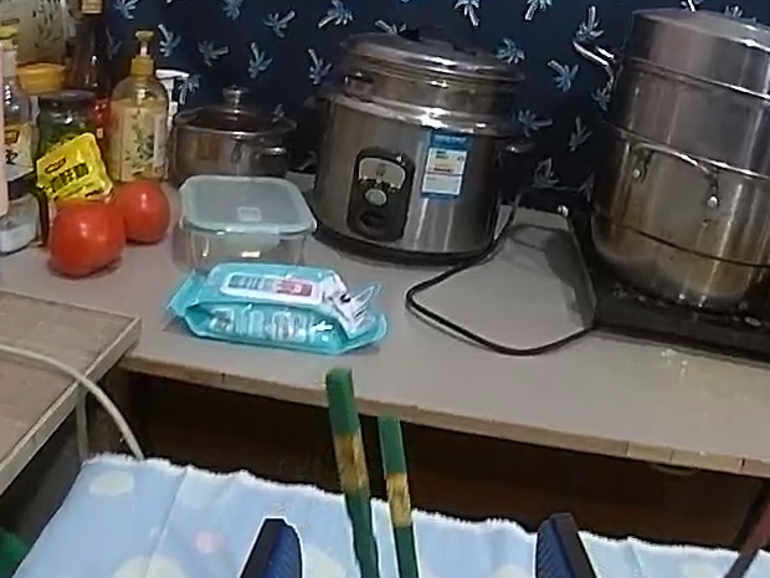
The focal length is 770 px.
How wide is the rice cooker at <424, 148> from the gripper's point of view, in inches? -> 10.2
What is the depth value of the steel pot at <230, 137>, in inches? -> 40.2
If I'm looking through this camera, how far away is the rice cooker at <424, 148>, in inches? -> 33.8
